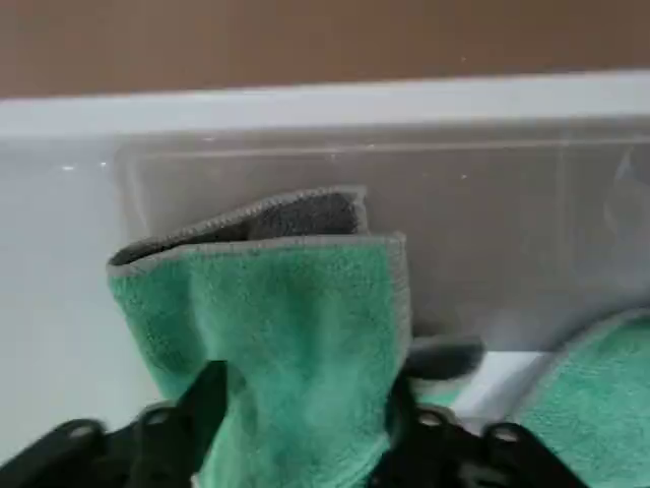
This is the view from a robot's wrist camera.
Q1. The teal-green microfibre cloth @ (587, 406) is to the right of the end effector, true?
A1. Yes

